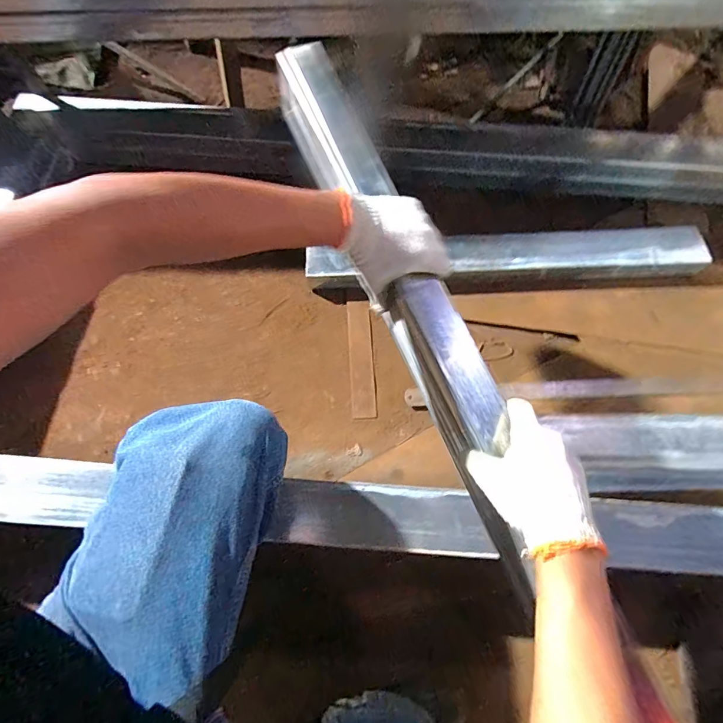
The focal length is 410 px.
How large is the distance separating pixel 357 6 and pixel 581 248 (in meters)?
0.698

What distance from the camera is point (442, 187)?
1026mm

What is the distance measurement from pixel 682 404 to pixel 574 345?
0.235 m

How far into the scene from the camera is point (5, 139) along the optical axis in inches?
41.24

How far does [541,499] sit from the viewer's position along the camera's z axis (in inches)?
14.23

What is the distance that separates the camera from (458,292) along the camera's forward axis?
96.8 centimetres

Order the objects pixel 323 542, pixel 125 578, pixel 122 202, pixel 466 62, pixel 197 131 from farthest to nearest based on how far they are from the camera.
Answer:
pixel 466 62
pixel 197 131
pixel 323 542
pixel 125 578
pixel 122 202

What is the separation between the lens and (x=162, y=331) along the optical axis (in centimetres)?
92.5

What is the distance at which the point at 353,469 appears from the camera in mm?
818

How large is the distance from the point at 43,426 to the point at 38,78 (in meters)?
0.997

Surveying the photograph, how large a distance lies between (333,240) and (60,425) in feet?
2.594

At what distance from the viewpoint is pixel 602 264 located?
944mm

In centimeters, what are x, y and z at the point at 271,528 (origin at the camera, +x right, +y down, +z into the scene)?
(-14.2, 26.4, 64.2)

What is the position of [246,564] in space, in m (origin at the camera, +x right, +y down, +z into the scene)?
(-0.138, 0.243, 0.485)

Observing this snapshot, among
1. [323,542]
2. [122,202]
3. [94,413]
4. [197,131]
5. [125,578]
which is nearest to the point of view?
[122,202]

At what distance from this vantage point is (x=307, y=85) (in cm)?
68.4

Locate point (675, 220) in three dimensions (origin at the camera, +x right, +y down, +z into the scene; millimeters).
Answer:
(805, -360, 1043)

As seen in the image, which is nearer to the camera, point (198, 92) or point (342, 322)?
point (342, 322)

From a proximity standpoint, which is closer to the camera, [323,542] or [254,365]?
[323,542]

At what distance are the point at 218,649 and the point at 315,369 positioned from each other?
0.552 m

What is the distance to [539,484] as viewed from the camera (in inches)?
14.46

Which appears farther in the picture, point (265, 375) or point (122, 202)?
point (265, 375)

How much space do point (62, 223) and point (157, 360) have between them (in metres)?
0.681
